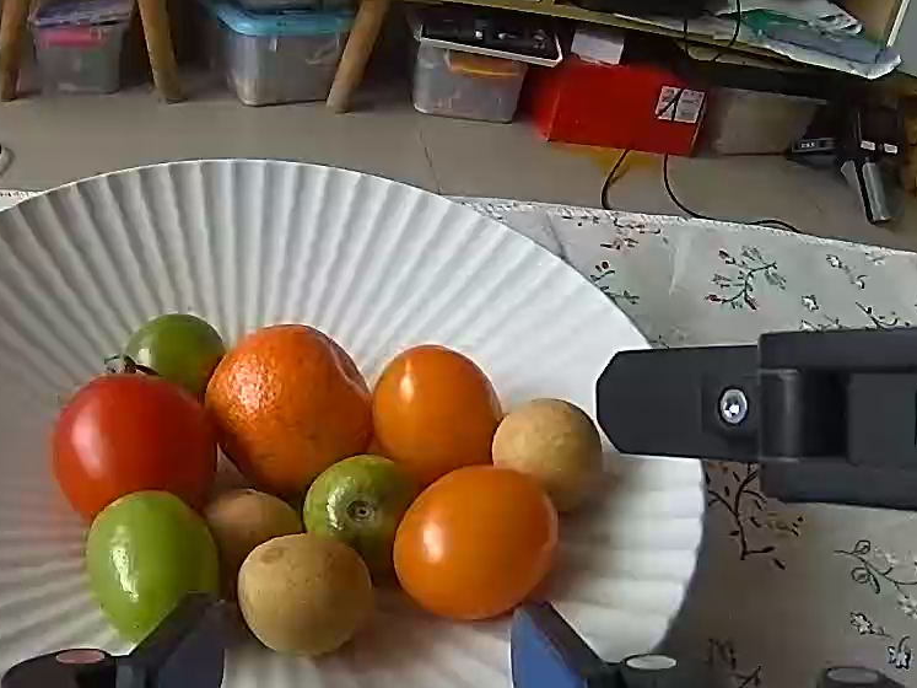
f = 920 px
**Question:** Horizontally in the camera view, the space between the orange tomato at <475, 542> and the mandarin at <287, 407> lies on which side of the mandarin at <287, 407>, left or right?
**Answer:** right

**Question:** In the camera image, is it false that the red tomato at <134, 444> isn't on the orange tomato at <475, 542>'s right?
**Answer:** no

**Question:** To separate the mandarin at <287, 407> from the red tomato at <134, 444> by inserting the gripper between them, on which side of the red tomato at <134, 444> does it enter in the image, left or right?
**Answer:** right

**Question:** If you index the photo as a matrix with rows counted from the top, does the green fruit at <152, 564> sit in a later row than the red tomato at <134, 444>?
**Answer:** yes

